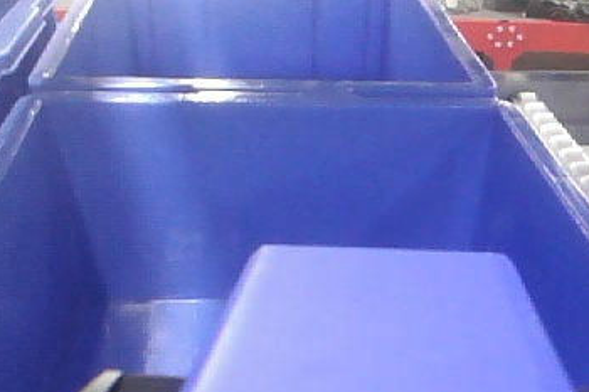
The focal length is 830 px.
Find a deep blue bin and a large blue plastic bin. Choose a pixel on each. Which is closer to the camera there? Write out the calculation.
Deep blue bin: pixel (103, 229), depth ≈ 61.5 cm
Large blue plastic bin: pixel (162, 19), depth ≈ 94.8 cm
Compare the depths: 61.5 < 94.8
Closer to the camera: deep blue bin
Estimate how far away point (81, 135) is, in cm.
58.1
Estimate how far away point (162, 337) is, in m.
0.615
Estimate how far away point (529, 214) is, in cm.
53.2
